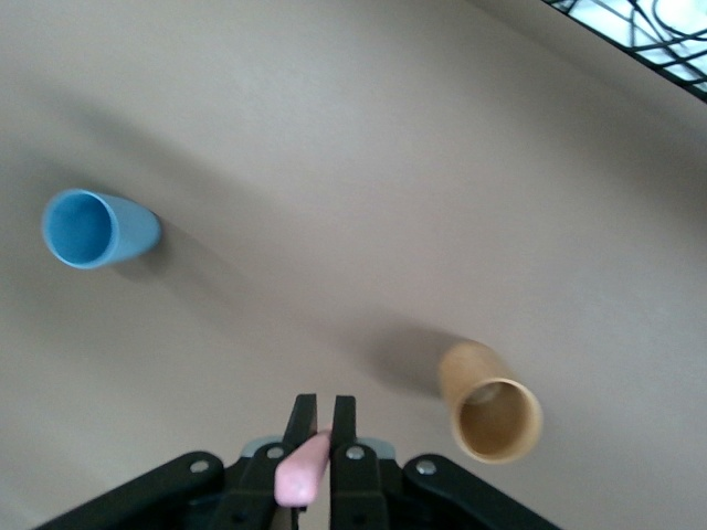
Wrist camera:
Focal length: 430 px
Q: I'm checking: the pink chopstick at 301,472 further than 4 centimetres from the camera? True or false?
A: True
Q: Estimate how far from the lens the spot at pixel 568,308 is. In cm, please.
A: 50.1 centimetres
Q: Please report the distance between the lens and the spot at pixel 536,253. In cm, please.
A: 49.8 centimetres
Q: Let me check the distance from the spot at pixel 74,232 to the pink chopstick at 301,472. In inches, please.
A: 18.9 inches
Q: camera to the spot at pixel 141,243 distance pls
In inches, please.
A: 19.5 inches
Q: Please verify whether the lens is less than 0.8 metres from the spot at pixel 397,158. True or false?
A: True
